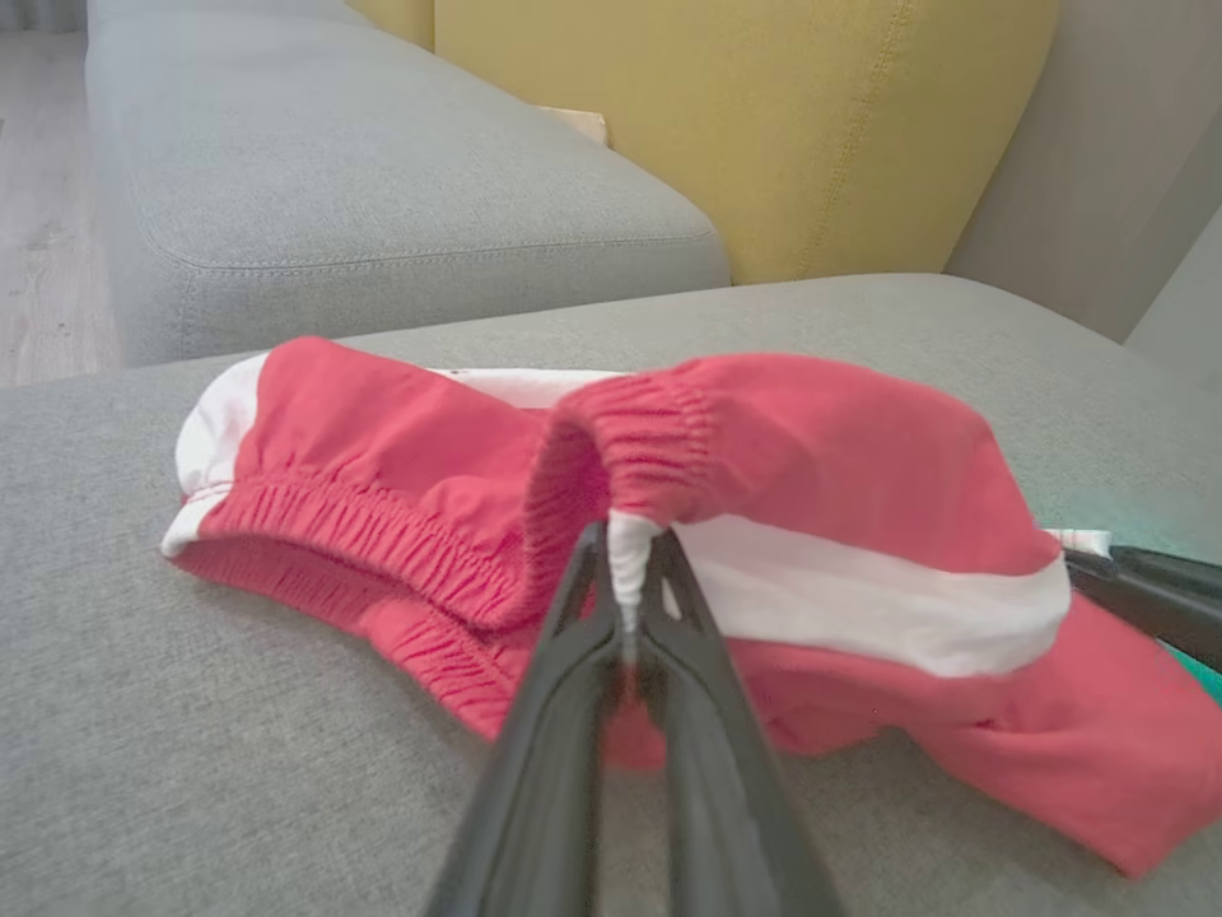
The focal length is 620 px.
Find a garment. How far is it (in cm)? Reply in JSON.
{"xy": [396, 485], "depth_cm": 16.8}
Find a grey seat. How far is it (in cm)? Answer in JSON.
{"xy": [119, 743], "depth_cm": 13.9}
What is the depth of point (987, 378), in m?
0.379
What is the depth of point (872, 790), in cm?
16.4
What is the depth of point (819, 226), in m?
0.668
